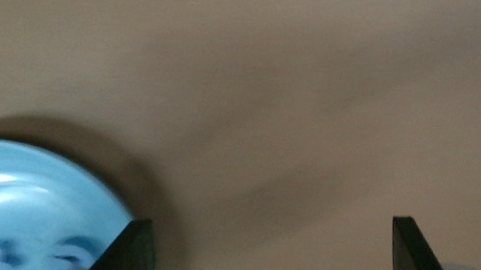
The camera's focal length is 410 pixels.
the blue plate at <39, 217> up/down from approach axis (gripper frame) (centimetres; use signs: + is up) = -4.7
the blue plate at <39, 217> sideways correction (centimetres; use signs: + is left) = 16.4
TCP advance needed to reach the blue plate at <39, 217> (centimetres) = 10.5
